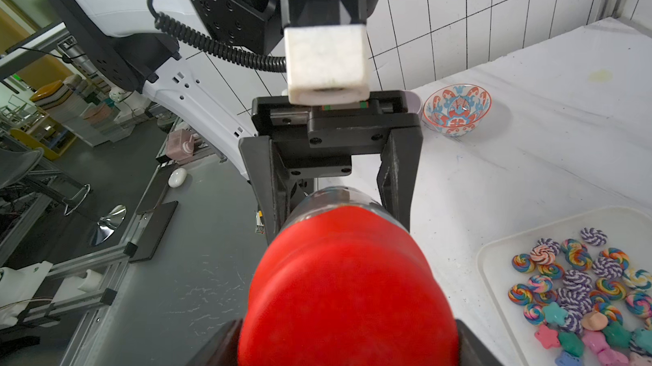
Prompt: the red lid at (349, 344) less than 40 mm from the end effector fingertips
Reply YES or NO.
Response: YES.

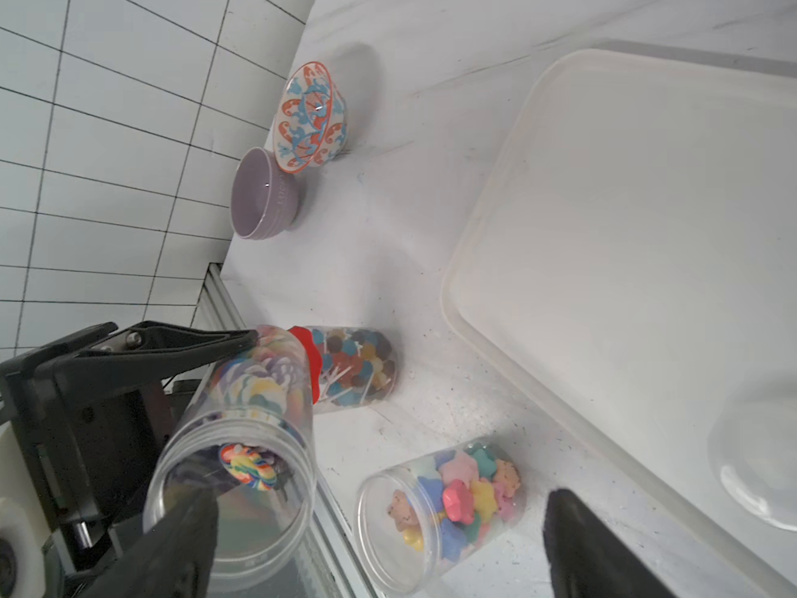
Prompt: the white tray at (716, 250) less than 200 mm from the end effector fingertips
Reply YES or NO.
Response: NO.

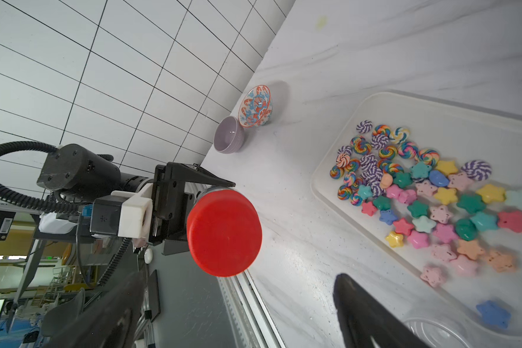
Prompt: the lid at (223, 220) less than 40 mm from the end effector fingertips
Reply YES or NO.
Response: NO.

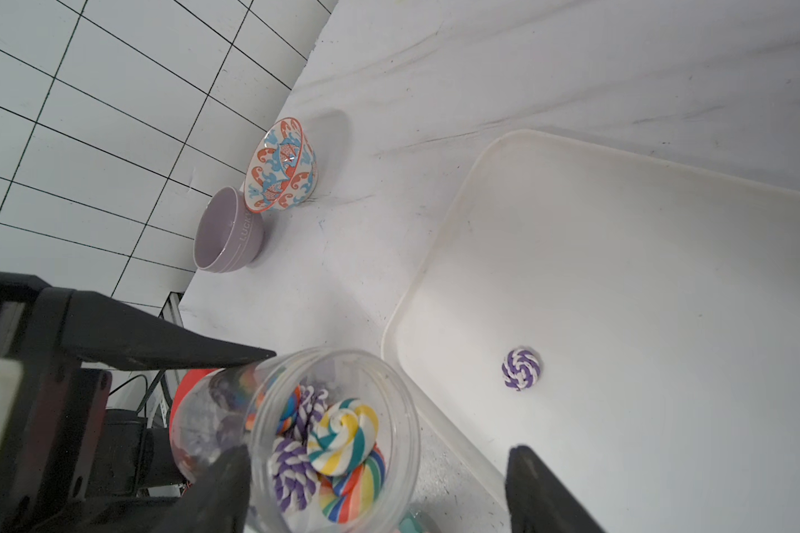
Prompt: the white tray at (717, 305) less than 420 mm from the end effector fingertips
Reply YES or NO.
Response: YES.

